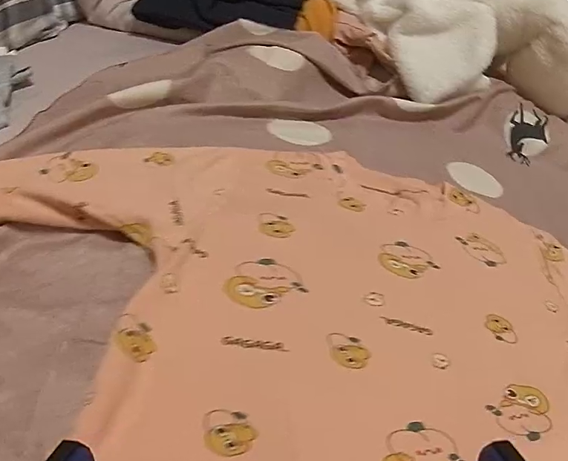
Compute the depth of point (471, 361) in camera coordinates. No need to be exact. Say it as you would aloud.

two hundred fifty-three millimetres

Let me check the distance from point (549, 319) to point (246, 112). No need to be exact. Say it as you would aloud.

three hundred forty-five millimetres

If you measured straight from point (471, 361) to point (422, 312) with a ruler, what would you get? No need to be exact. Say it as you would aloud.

forty-five millimetres

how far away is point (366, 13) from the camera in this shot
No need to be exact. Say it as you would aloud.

five hundred seventy-seven millimetres

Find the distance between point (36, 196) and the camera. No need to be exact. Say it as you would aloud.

two hundred eighty millimetres

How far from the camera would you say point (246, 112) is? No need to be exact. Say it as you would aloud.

four hundred sixty-five millimetres

